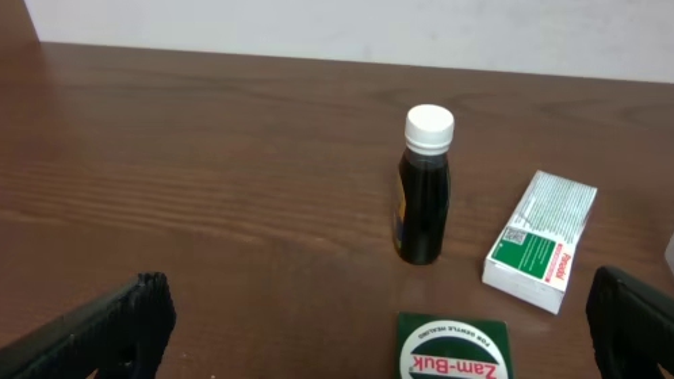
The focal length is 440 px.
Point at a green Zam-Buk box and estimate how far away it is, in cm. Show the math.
Location: (450, 347)
Opposite edges: (398, 345), (508, 345)
Span in the image = 508 - 398 = 110 px
Physical span ≈ 6.1 cm
Distance from the camera = focal length × physical span / span in the image = 440 × 6.1 / 110 = 24.4 cm
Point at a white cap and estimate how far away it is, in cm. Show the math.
Location: (428, 119)
Opposite edges: (429, 104), (429, 154)
Span in the image = 154 - 104 = 50 px
Physical span ≈ 3.1 cm
Distance from the camera = focal length × physical span / span in the image = 440 × 3.1 / 50 = 27.3 cm
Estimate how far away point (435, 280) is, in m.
0.303
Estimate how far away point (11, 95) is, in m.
0.514
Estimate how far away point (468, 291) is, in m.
0.296
